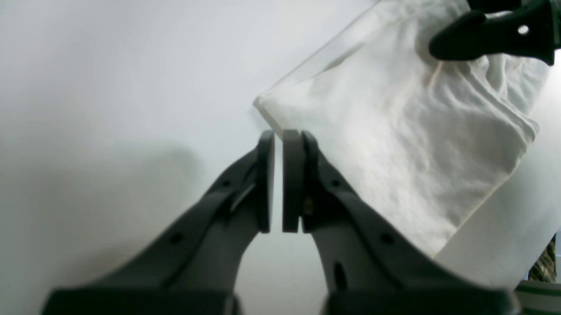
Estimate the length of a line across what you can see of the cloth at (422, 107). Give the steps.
True size ≈ 23.0 cm
Edges: (336, 37), (508, 177)
Size in pixels = √((508 − 336)² + (177 − 37)²) = 222 px
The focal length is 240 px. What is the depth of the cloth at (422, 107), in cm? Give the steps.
Distance = focal length × true size / size in pixels = 240 × 23.0 / 222 = 24.9 cm
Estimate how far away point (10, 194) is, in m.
0.179
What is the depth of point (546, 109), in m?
0.276
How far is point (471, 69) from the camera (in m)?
0.255
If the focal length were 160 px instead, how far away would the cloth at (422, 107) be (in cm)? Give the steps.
Distance = focal length × true size / size in pixels = 160 × 23.0 / 222 = 16.6 cm
